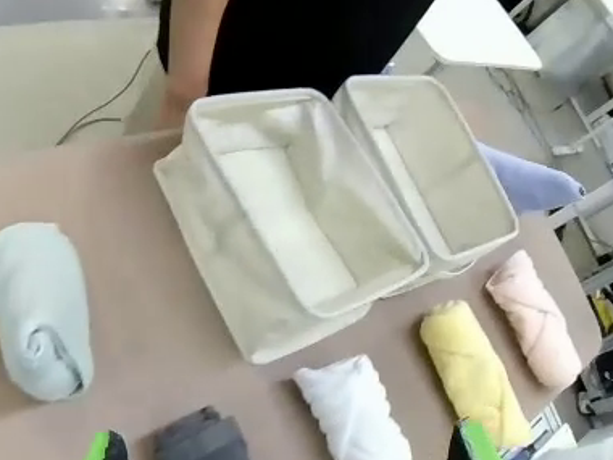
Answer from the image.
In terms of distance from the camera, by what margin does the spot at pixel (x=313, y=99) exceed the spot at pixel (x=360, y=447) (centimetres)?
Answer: 15.3 cm
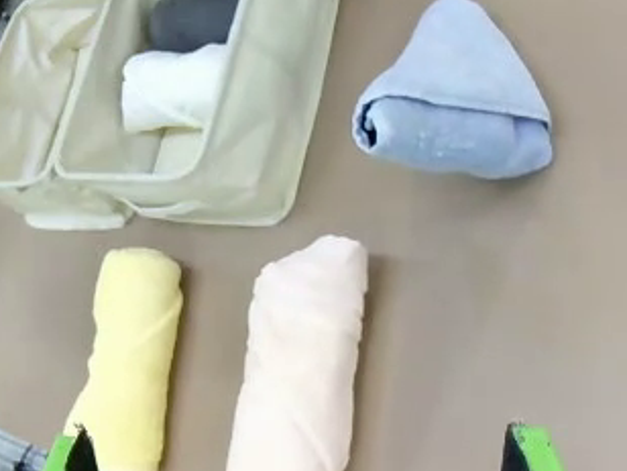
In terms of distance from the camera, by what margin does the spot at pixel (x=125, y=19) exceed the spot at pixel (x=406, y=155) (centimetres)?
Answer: 30.3 cm
